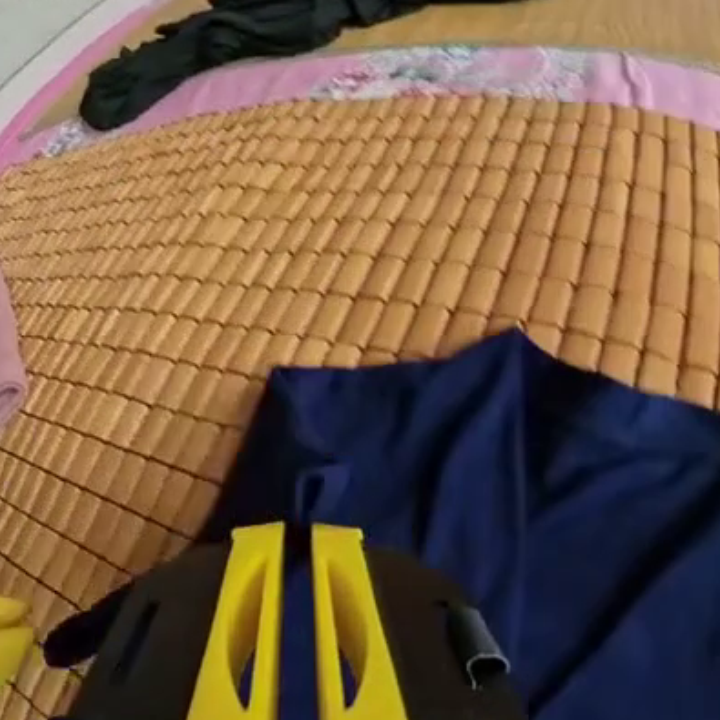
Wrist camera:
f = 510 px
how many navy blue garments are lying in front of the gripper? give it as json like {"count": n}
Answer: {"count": 1}
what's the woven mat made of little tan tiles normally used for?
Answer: it's normally laid on a bed or seat to keep you cool when it's hot.
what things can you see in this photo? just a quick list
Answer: bamboo mat, navy garment, black cloth, pink fabric, yellow gripper fingers
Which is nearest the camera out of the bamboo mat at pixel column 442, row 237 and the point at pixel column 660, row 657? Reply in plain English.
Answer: The point at pixel column 660, row 657 sits closer.
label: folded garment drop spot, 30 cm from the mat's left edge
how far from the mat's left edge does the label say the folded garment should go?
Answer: the label says it should go 30 cm from the mat's left edge.
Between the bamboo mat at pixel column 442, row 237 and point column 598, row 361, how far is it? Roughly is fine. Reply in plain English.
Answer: Roughly 146 mm in a straight line.
